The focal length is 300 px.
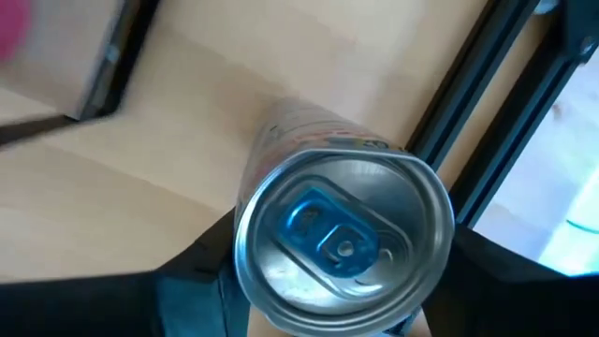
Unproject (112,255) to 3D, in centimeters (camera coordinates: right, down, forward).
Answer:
(-12.6, 5.7, 20.3)

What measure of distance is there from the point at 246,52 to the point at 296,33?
1.32 inches

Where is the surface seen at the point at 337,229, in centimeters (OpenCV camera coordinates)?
(0.9, 1.5, 7.5)

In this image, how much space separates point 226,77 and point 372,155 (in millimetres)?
142

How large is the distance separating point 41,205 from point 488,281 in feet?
0.772

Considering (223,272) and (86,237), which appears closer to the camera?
(223,272)

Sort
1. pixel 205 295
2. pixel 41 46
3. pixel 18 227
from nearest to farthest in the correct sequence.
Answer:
pixel 205 295 < pixel 41 46 < pixel 18 227

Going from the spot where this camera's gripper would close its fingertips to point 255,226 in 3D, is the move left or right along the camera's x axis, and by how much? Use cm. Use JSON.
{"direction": "left", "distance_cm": 2.1}

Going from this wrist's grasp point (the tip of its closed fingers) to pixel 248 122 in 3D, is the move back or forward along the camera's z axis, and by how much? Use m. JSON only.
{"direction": "forward", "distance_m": 0.090}

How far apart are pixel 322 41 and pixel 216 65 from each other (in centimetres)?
6.9

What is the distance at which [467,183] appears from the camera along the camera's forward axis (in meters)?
0.231

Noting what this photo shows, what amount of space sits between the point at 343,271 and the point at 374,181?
0.95 inches

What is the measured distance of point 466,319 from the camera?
0.073 m

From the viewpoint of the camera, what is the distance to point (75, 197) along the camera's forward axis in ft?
0.621

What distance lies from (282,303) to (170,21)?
0.170 metres

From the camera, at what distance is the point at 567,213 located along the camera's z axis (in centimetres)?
26.2

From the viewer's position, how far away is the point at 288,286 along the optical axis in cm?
7.8

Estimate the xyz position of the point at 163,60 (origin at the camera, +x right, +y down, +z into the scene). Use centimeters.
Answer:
(-8.1, -6.5, 18.0)

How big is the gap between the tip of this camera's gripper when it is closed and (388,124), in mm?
132

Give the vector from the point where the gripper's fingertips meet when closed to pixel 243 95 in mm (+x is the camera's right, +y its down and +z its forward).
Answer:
(-46, -66, 85)

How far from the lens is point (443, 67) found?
0.215 m

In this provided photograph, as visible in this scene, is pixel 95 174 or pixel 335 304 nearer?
pixel 335 304

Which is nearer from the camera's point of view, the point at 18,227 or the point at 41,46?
the point at 41,46

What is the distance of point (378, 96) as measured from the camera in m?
0.212

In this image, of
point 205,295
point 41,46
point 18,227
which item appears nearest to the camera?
point 205,295

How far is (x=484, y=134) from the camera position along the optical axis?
0.230 m

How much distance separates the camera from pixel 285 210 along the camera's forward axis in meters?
0.075
